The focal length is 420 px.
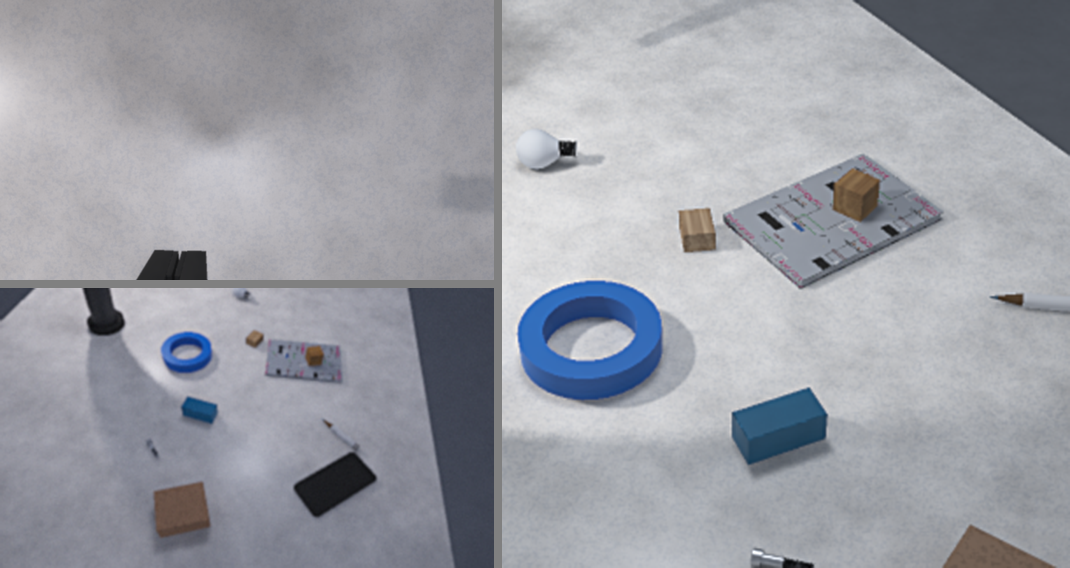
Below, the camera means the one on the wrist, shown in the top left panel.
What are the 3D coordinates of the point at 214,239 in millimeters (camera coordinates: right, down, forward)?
(-22, 67, 283)

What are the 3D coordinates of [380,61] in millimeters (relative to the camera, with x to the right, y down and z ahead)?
(84, -50, 263)

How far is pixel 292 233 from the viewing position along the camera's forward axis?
0.283 m

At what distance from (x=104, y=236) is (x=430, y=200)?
22.1 centimetres

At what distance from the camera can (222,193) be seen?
0.277 meters

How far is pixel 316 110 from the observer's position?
0.268 m

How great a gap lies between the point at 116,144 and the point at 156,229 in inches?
2.49

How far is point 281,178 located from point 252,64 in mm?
77

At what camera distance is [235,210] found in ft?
0.916

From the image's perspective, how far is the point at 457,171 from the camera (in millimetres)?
276

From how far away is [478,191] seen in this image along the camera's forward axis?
279 mm

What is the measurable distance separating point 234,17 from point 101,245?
177mm

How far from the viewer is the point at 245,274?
0.288 m

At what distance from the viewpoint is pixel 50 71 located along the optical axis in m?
0.261

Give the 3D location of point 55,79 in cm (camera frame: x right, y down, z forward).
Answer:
(-12.3, -3.9, 26.2)

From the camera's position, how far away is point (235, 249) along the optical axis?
284mm
